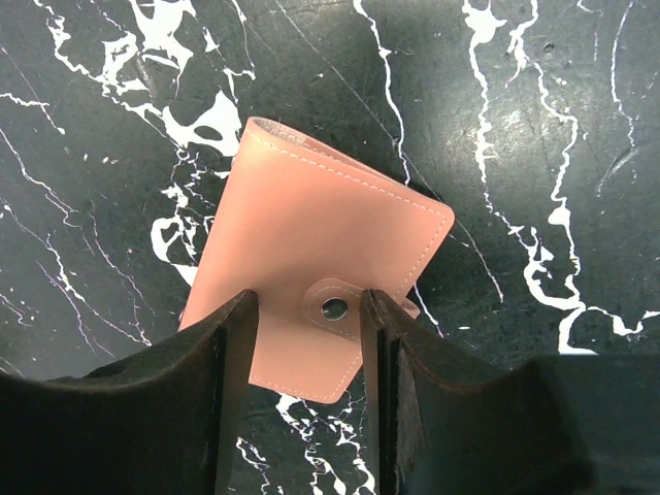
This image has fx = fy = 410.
Operator: Of the point at (x=70, y=254) and the point at (x=613, y=393), which sits deeper in the scene?
Robot: My answer is the point at (x=70, y=254).
Operator: i need the depth for the point at (x=135, y=171)
No need to be exact.
Robot: The camera is 15 cm from the point at (x=135, y=171).
Operator: Which one is deeper in the image, the point at (x=366, y=309) or the point at (x=645, y=423)?
Robot: That would be the point at (x=366, y=309).
Operator: Work out how far the point at (x=320, y=206) is from the camera's viewpoint. No need to be exact.
Robot: The depth is 13 cm.
